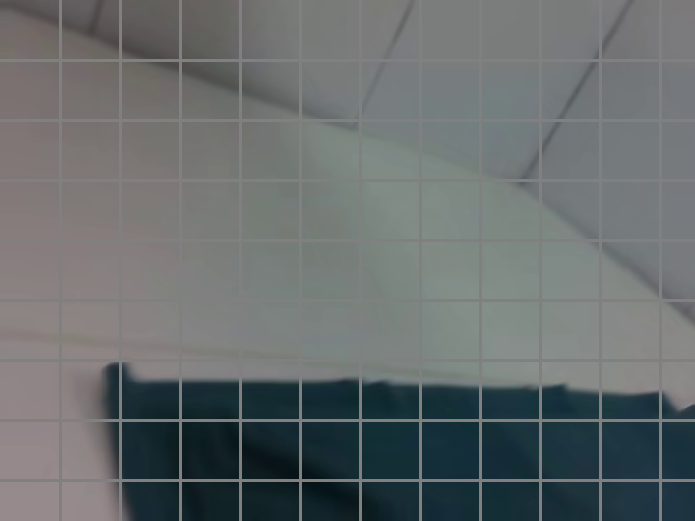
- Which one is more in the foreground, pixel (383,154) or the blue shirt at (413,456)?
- the blue shirt at (413,456)
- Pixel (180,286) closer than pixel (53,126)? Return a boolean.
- true
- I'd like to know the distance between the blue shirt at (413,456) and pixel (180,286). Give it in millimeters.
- 191 millimeters
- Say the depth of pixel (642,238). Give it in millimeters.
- 1060 millimeters
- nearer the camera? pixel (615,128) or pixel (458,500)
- pixel (458,500)
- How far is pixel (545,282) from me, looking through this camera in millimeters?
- 817 millimeters
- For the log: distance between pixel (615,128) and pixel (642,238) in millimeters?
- 199 millimeters
